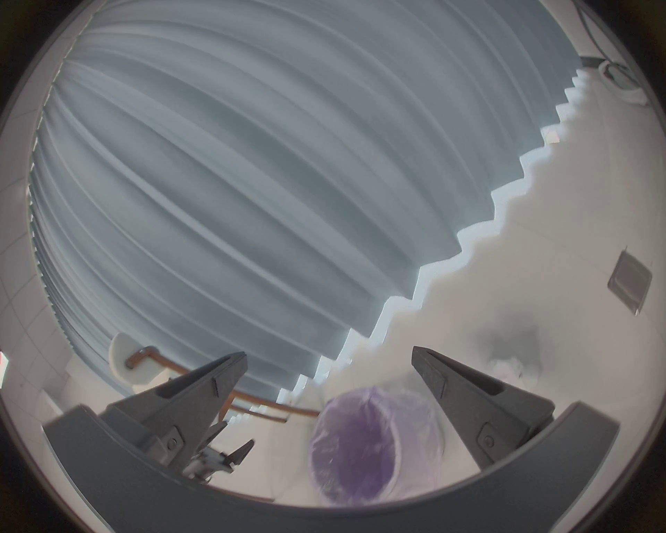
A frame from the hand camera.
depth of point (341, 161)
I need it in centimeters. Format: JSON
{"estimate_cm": 41.5}

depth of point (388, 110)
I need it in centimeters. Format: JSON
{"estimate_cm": 32.8}

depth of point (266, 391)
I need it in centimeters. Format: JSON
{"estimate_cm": 83.1}

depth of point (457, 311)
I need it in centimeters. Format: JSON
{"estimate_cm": 46.0}

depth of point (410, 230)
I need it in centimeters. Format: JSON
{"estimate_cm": 52.6}

